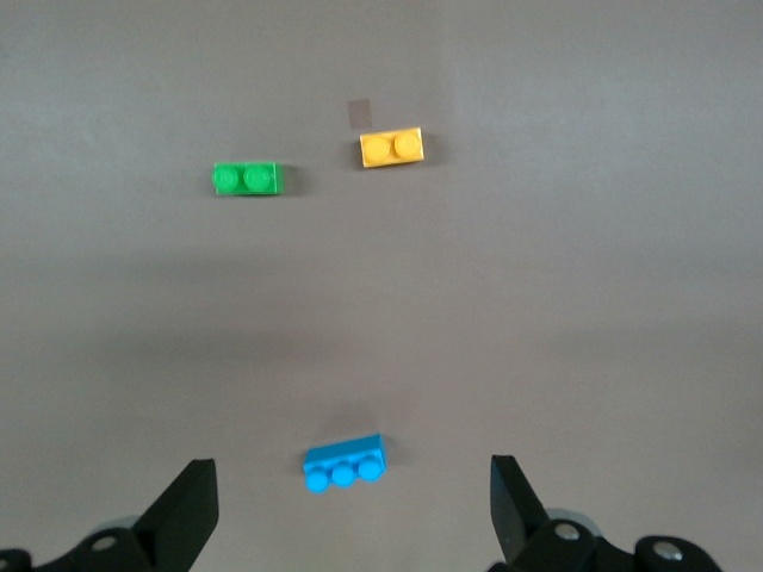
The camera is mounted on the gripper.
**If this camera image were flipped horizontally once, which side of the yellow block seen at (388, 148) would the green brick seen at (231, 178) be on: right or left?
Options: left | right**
right

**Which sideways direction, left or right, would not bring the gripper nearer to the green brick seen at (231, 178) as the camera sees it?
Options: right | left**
right

